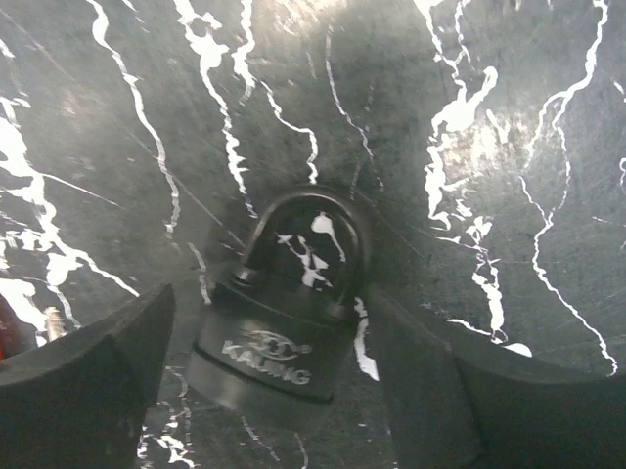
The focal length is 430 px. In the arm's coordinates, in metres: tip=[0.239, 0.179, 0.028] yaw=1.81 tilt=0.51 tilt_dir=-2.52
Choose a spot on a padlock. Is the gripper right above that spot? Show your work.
Padlock: at (274, 344)
Going straight down, the gripper lands at: (271, 292)
Error right in the image ≈ 0.004 m
Error up in the image ≈ -0.013 m
Image right, in the arm's axes = (cos(yaw), sin(yaw)) = (cos(1.81), sin(1.81)) = (-0.237, 0.972)
Image up, in the arm's axes = (-sin(yaw), cos(yaw)) = (-0.972, -0.237)
Move = error right × image right + error up × image up = 0.004 × (-0.237, 0.972) + (-0.013) × (-0.972, -0.237) = (0.012, 0.007) m
Goal = tip + move = (0.239, 0.179) + (0.012, 0.007) = (0.251, 0.186) m
Length of the move = √(0.012² + 0.007²) = 0.014 m
Lined up (within 0.02 m)? 0.014 < 0.02, so yes
